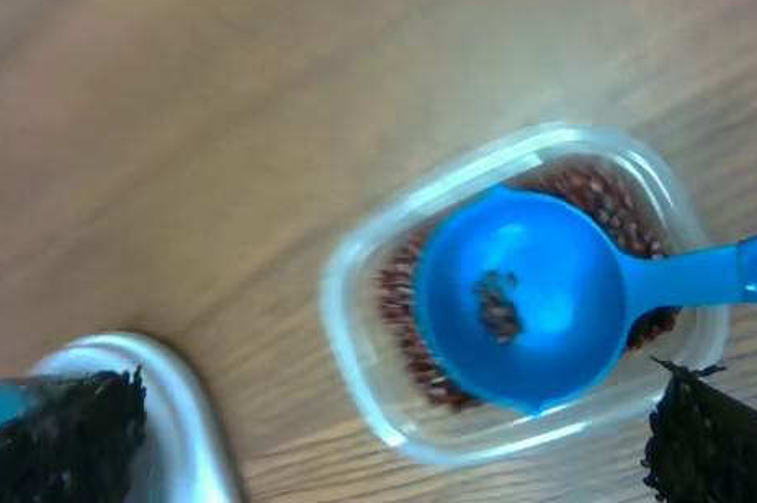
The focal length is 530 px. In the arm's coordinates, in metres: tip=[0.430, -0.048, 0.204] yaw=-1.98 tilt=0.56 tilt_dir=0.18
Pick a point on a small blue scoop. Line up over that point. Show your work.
Small blue scoop: at (519, 235)
Where the gripper would land: (523, 286)
Error right in the image ≈ -0.001 m
Error up in the image ≈ 0.026 m
Image right, in the arm's axes = (cos(yaw), sin(yaw)) = (cos(-1.98), sin(-1.98)) = (-0.398, -0.917)
Image up, in the arm's axes = (-sin(yaw), cos(yaw)) = (0.917, -0.398)
Move = error right × image right + error up × image up = -0.001 × (-0.398, -0.917) + 0.026 × (0.917, -0.398) = (0.024, -0.009) m
Goal = tip + move = (0.430, -0.048) + (0.024, -0.009) = (0.454, -0.057) m
Length of the move = √(0.024² + (-0.009)²) = 0.026 m
Lined up before moving (within 0.02 m)? 0.026 ≥ 0.02, so no
